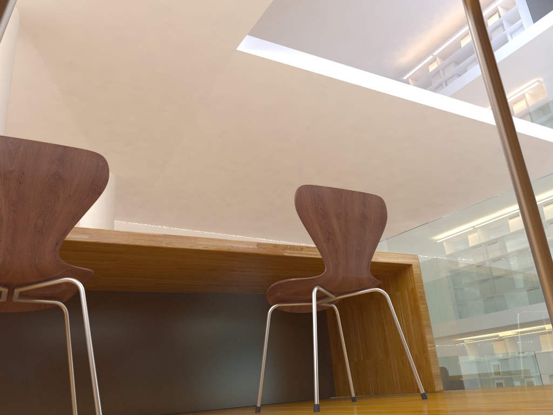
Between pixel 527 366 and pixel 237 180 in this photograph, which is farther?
pixel 237 180

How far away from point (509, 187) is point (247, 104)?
4.66 m

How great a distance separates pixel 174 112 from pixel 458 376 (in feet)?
14.0

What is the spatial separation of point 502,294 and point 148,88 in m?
4.09

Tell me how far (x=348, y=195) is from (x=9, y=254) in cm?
102

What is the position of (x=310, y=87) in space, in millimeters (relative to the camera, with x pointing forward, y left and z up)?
(5161, -370, 1289)

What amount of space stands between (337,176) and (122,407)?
5.46 metres

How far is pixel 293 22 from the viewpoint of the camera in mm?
9541

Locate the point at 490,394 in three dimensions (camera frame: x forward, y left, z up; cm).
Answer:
(147, -66, -57)

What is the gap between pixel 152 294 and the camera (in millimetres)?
2323

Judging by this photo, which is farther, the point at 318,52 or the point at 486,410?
the point at 318,52

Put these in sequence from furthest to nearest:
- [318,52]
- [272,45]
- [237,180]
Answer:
1. [318,52]
2. [237,180]
3. [272,45]

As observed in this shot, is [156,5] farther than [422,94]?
No

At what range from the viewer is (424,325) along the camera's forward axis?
2135 millimetres

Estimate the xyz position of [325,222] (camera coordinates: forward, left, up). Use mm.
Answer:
(1571, -160, -50)

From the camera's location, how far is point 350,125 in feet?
19.2

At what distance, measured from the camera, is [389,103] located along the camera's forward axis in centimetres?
544

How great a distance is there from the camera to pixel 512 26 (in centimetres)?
901

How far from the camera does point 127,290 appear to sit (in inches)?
89.4

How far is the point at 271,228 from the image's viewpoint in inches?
351

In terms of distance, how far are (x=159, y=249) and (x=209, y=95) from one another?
12.4ft

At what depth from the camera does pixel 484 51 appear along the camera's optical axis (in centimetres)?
37

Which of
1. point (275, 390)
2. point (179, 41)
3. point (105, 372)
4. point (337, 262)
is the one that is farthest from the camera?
point (179, 41)
